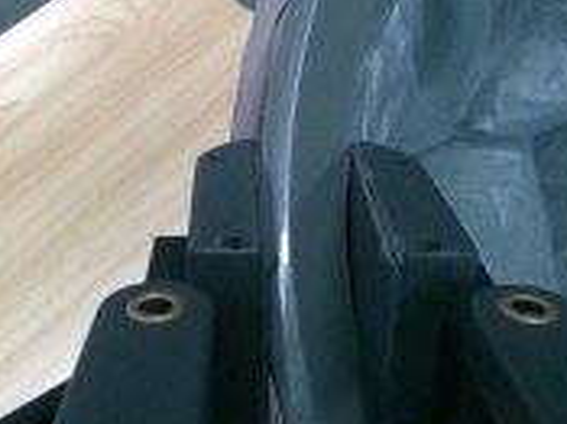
1. Compute the depth of the spot at column 150, row 66 in camera coordinates.
Along the camera's viewing axis, the spot at column 150, row 66 is 43.1 cm out.
2. how far away is the spot at column 413, row 334 from the camera in this shot
The spot at column 413, row 334 sits 8.3 cm from the camera.
3. Determine whether the spot at column 383, row 351 is positioned at a distance of less than 20 cm from the camera.
Yes.
4. Which has more distance from the camera: the spot at column 105, row 1 or the spot at column 286, row 360?
Depth comparison of the spot at column 286, row 360 and the spot at column 105, row 1: the farther is the spot at column 105, row 1.
5. Would you say the spot at column 299, row 276 sits under 20 cm away from the camera?
Yes.
